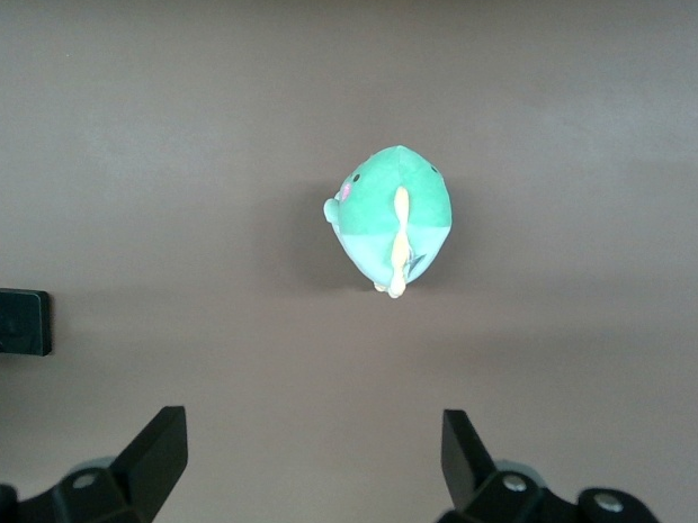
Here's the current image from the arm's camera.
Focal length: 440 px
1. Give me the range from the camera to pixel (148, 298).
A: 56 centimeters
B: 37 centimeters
A
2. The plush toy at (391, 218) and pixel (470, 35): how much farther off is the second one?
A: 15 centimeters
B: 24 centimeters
A
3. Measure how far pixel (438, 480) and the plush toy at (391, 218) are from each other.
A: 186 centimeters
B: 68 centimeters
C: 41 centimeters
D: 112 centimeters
C
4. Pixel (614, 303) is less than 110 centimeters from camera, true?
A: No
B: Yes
B
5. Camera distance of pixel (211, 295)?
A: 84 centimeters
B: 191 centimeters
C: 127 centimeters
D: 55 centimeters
D
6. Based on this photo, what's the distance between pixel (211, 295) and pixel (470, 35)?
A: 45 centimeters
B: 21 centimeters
A
